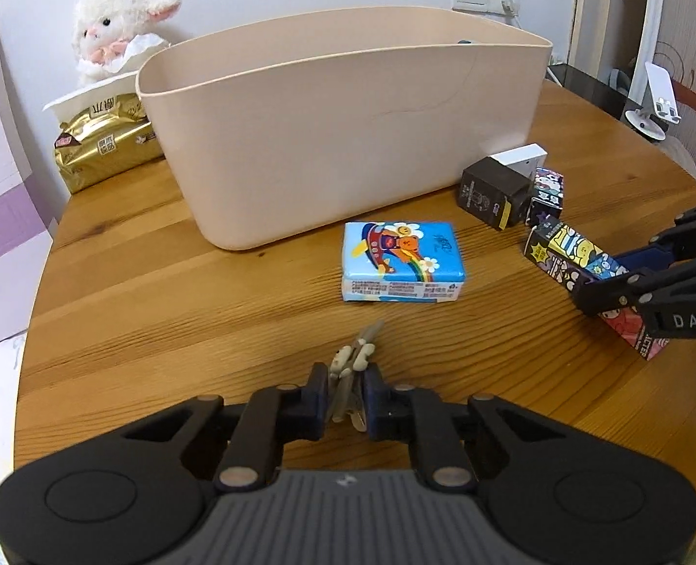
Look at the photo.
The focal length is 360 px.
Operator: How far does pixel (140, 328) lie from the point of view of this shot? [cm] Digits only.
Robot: 19.9
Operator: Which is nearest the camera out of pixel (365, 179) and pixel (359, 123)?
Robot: pixel (359, 123)
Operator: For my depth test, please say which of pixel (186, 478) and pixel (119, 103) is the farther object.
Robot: pixel (119, 103)
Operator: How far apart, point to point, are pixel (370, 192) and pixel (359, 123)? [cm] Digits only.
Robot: 5.4
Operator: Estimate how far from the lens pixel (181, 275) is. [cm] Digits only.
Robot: 22.6
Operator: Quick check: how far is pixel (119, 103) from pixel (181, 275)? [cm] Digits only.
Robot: 24.9
